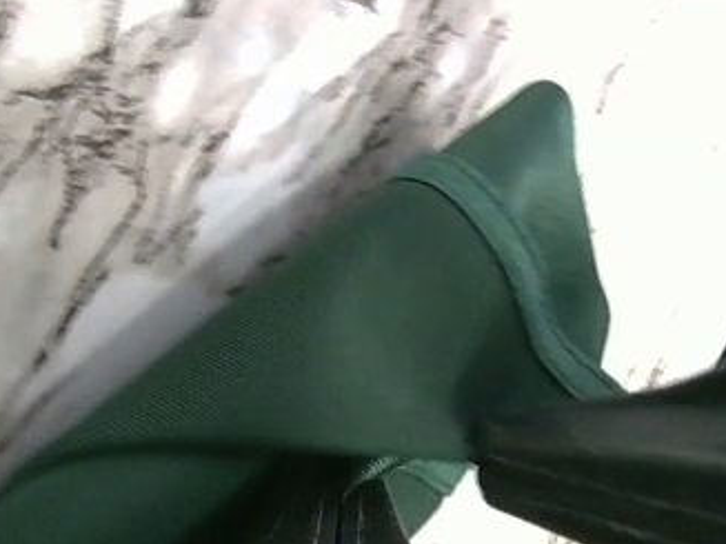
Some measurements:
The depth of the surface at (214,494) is 12 centimetres.
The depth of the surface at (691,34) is 26 centimetres.
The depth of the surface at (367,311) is 13 centimetres.
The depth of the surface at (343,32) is 15 centimetres.
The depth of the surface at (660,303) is 31 centimetres.
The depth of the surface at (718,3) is 27 centimetres.
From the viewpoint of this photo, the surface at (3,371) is 11 centimetres away.
